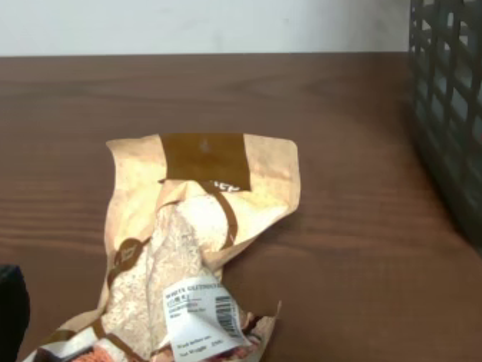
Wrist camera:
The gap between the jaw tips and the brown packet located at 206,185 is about 24.1 centimeters.
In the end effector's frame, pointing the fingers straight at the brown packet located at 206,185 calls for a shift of 2.8 centimeters to the left and 11.2 centimeters down.
